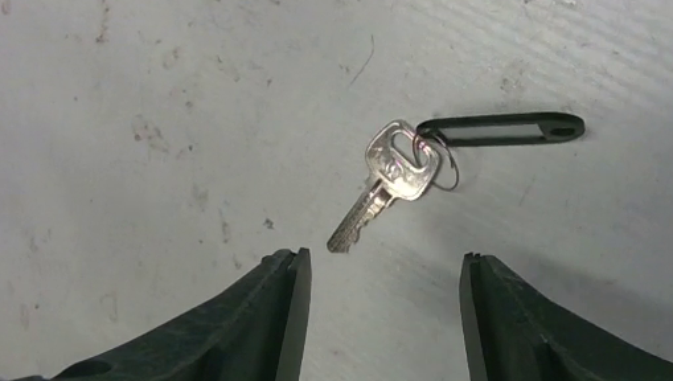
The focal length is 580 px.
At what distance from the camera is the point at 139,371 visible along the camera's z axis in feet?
0.24

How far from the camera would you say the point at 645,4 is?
5.92 inches

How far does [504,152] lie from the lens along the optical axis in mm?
173

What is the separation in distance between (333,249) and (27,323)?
6.98 inches

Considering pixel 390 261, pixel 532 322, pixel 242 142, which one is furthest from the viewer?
pixel 242 142

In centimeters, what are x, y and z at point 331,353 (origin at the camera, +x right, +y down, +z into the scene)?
(-0.2, 6.0, 21.1)

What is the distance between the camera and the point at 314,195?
0.679 feet

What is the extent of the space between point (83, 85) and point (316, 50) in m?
0.12

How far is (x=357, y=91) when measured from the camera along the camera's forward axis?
195mm

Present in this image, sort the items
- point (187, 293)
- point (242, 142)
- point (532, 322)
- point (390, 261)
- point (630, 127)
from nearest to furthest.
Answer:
point (532, 322) → point (630, 127) → point (390, 261) → point (242, 142) → point (187, 293)

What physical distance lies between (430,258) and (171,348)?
0.382ft

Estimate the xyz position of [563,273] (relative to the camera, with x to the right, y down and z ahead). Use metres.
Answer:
(0.069, 0.025, 0.168)

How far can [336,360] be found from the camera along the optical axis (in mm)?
210

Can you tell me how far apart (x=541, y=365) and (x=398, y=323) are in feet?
0.40

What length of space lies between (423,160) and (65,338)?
19.7 cm

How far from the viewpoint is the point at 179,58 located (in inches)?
9.06

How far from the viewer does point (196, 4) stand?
223 mm

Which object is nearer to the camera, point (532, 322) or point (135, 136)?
point (532, 322)

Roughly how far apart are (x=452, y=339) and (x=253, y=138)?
10.2cm

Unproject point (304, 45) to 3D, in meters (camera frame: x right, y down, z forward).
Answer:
(-0.011, -0.051, 0.203)

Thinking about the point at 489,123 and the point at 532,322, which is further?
the point at 489,123

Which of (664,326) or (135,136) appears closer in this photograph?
(664,326)

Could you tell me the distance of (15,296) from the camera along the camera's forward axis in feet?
0.96
